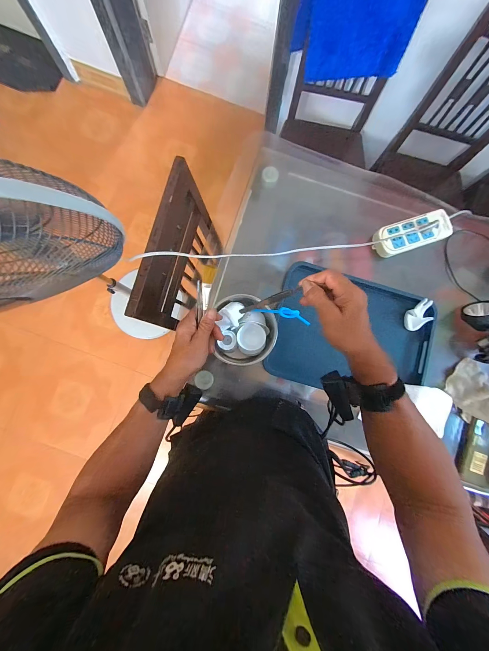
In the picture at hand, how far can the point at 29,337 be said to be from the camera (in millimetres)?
1346

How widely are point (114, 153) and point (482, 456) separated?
6.745 feet

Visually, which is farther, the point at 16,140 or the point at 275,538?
the point at 16,140

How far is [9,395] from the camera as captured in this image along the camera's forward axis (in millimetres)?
1321

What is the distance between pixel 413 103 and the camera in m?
1.009

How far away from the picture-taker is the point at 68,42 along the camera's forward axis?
132.3 centimetres

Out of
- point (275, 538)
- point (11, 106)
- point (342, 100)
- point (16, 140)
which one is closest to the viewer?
point (275, 538)

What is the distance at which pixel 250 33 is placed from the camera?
160.7cm

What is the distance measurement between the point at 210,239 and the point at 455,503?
69.6 cm

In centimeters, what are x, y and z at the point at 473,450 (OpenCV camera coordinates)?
(57.4, 31.3, 62.1)

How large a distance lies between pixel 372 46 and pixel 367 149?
17.57 inches

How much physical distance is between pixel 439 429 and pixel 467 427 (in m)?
0.089

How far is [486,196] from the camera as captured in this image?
3.834ft

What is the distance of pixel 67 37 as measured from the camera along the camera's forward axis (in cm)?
130.7

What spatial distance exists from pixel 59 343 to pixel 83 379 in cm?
23.7

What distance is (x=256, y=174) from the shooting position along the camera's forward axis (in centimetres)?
68.6

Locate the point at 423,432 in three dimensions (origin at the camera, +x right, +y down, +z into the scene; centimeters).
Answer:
(23.1, 13.8, 32.0)

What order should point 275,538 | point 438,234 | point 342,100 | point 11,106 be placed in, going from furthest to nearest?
1. point 11,106
2. point 342,100
3. point 438,234
4. point 275,538

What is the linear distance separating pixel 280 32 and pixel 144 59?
2.900 feet

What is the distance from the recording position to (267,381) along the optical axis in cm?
79.3

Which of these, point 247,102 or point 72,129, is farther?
point 247,102

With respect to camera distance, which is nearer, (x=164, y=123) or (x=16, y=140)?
(x=16, y=140)

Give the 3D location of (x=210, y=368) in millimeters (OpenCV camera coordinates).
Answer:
(-107, 137, 783)
